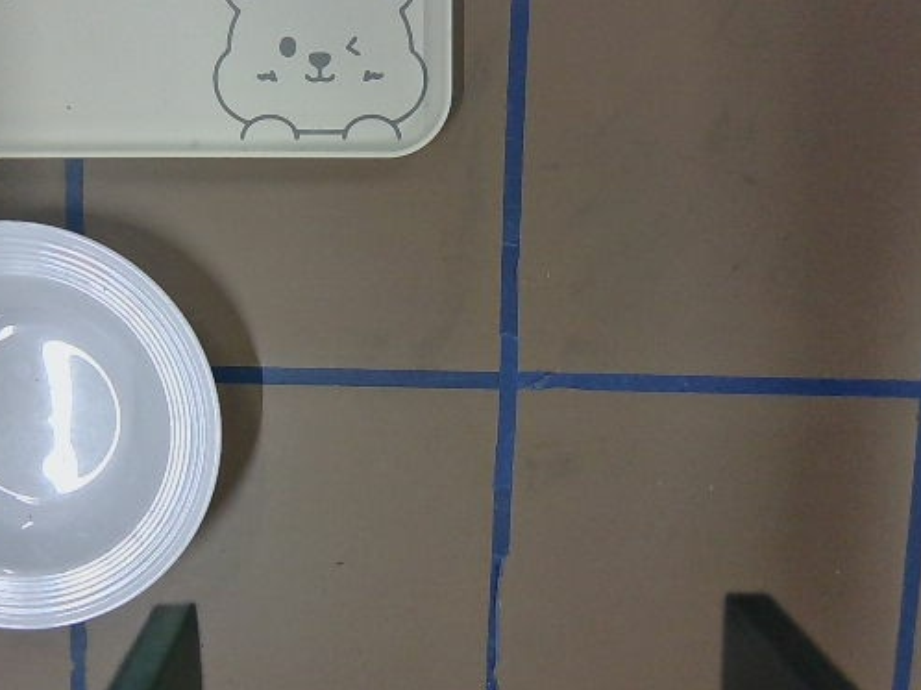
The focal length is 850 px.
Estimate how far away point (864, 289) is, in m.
0.478
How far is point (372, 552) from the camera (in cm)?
49.8
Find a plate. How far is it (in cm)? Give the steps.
Position in the image: (10, 424)
Edge pixels: (14, 222), (14, 628)
Apparent size = 628 - 222 = 406 px
True size: about 22.4 cm
Depth = focal length * true size / apparent size = 850 * 22.4 / 406 = 46.9 cm
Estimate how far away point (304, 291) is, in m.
0.482
